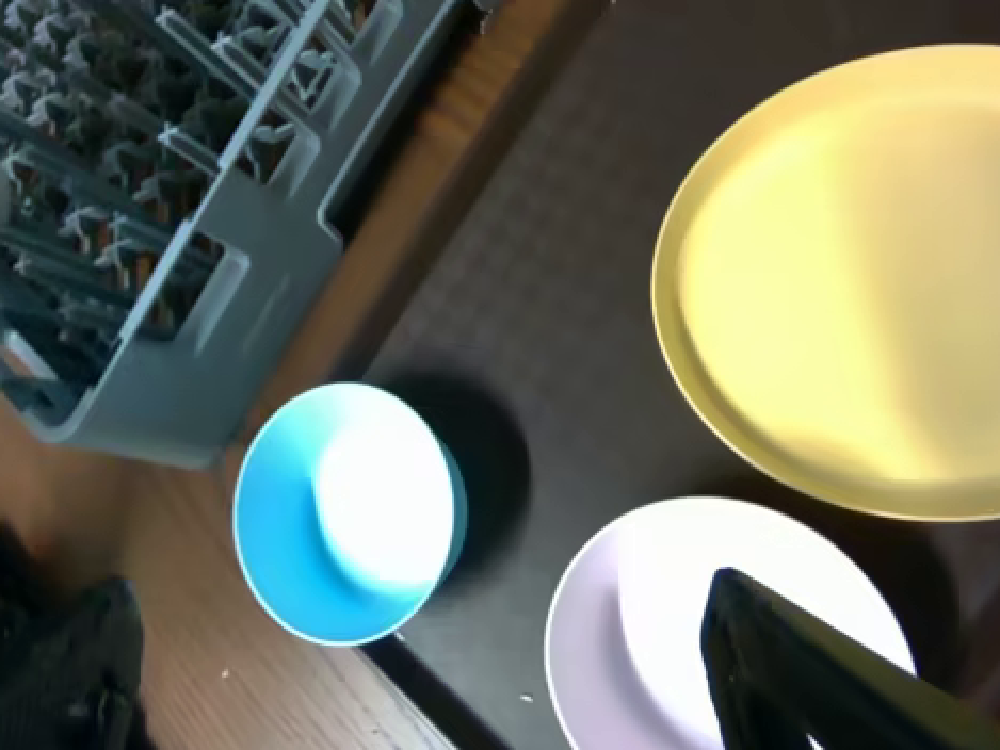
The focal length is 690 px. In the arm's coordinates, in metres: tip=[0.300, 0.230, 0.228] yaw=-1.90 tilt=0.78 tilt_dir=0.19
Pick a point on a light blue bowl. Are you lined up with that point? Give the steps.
Light blue bowl: at (350, 493)
Where the gripper would land, going straight down: (645, 574)
Error right in the image ≈ -0.147 m
Error up in the image ≈ 0.037 m
Image right, in the arm's axes = (cos(yaw), sin(yaw)) = (cos(-1.90), sin(-1.90)) = (-0.323, -0.946)
Image up, in the arm's axes = (-sin(yaw), cos(yaw)) = (0.946, -0.323)
Move = error right * image right + error up * image up = -0.147 * (-0.323, -0.946) + 0.037 * (0.946, -0.323) = (0.082, 0.127) m
Target = tip + move = (0.300, 0.230) + (0.082, 0.127) = (0.382, 0.357) m
Length of the move = sqrt(0.082^2 + 0.127^2) = 0.151 m
Lined up (within 0.02 m)? 0.151 >= 0.02, so no
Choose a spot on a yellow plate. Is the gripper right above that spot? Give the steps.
Yellow plate: at (875, 278)
Where the gripper would land, going straight down: (645, 574)
Error right in the image ≈ 0.097 m
Error up in the image ≈ 0.118 m
Image right, in the arm's axes = (cos(yaw), sin(yaw)) = (cos(-1.90), sin(-1.90)) = (-0.323, -0.946)
Image up, in the arm's axes = (-sin(yaw), cos(yaw)) = (0.946, -0.323)
Move = error right * image right + error up * image up = 0.097 * (-0.323, -0.946) + 0.118 * (0.946, -0.323) = (0.080, -0.130) m
Target = tip + move = (0.300, 0.230) + (0.080, -0.130) = (0.380, 0.100) m
Length of the move = sqrt(0.080^2 + (-0.130)^2) = 0.153 m
Lined up (within 0.02 m)? 0.153 >= 0.02, so no
